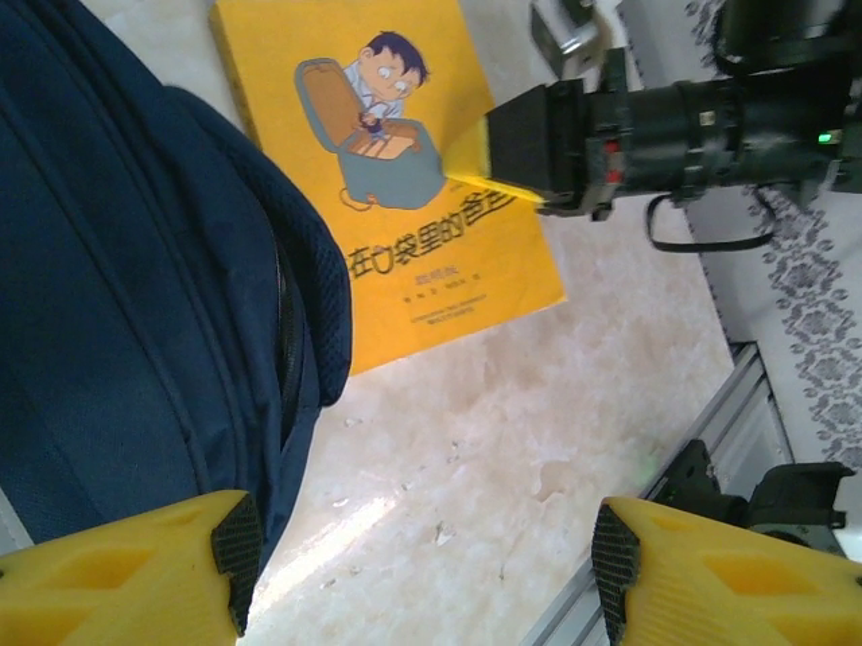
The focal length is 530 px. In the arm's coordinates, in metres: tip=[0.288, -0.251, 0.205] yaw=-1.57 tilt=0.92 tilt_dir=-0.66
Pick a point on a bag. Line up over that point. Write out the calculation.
Bag: at (175, 285)
Going straight down, the gripper lands at: (212, 483)
Gap right in the picture: about -0.020 m
Gap up in the picture: about 0.066 m
Picture right, in the arm's axes = (cos(yaw), sin(yaw)) = (cos(-1.57), sin(-1.57)) = (0.001, -1.000)
Picture up, in the arm's axes = (-sin(yaw), cos(yaw)) = (1.000, 0.001)
Move = gap right * picture right + gap up * picture up = -0.020 * (0.001, -1.000) + 0.066 * (1.000, 0.001) = (0.066, 0.020) m
New position = tip + move = (0.288, -0.251) + (0.066, 0.020) = (0.354, -0.231) m
Length of the move = sqrt(0.066^2 + 0.020^2) = 0.069 m
Lined up already (within 0.02 m)? 0.069 >= 0.02, so no
